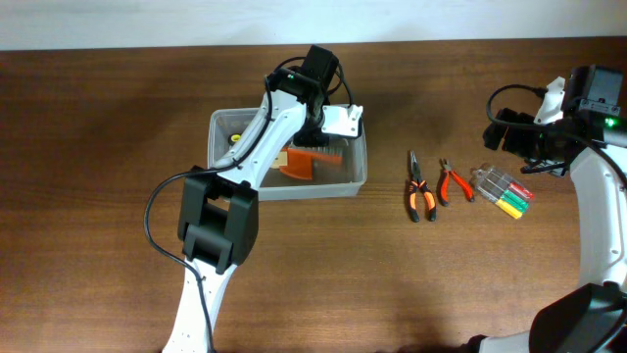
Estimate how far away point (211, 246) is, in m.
0.583
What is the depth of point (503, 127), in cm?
72.0
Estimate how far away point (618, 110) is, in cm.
57.8
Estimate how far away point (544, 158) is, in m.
0.670
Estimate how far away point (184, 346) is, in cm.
65.1
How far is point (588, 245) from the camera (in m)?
0.479
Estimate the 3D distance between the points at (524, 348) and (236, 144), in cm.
44.6
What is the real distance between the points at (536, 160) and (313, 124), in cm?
36.9
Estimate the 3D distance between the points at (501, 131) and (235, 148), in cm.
42.6
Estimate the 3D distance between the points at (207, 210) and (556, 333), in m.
0.427
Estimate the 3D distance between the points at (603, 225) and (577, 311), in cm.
10.0
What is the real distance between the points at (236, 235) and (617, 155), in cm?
45.4
